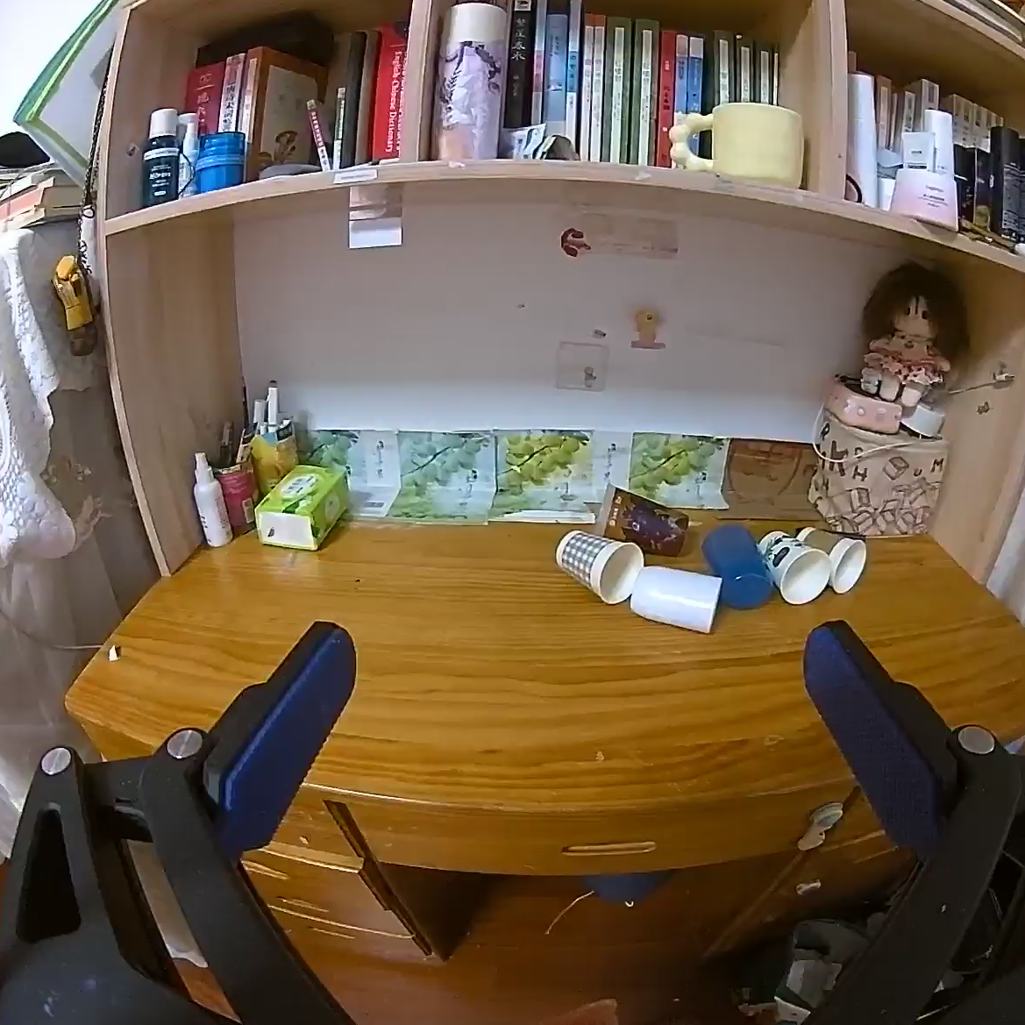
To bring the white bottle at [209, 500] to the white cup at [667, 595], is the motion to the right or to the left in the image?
right
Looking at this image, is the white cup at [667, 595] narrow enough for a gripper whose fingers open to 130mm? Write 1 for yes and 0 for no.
1
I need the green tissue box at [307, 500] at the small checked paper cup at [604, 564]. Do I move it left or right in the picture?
right
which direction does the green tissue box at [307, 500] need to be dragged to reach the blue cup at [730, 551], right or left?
right
